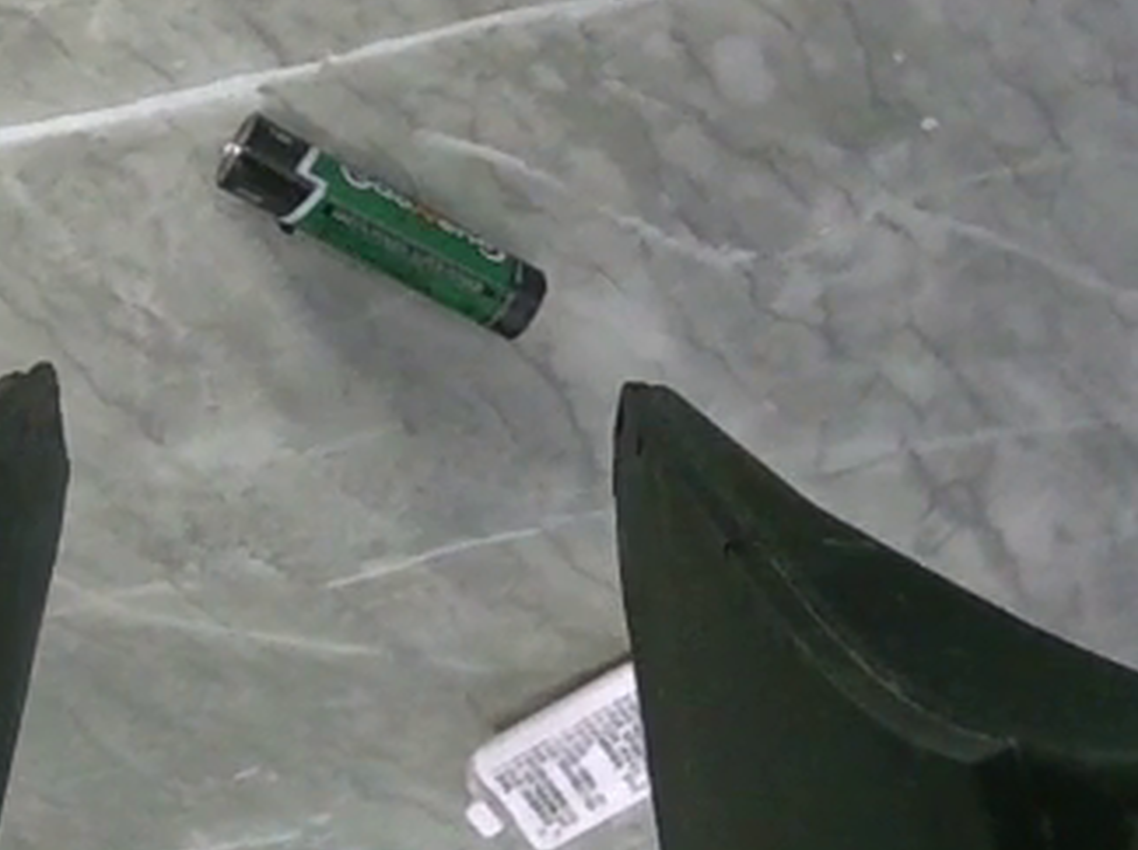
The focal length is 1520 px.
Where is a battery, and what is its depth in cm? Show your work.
Position in the image: (281, 176)
Opposite edges: (224, 147), (533, 312)
Apparent span = √((533 − 224)² + (312 − 147)²) = 350 px
Actual span ≈ 4.3 cm
Depth = focal length × actual span ÷ apparent span = 1520 × 4.3 ÷ 350 = 18.7 cm
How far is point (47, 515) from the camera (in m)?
0.143
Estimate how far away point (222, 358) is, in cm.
20.0
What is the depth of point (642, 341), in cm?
20.2
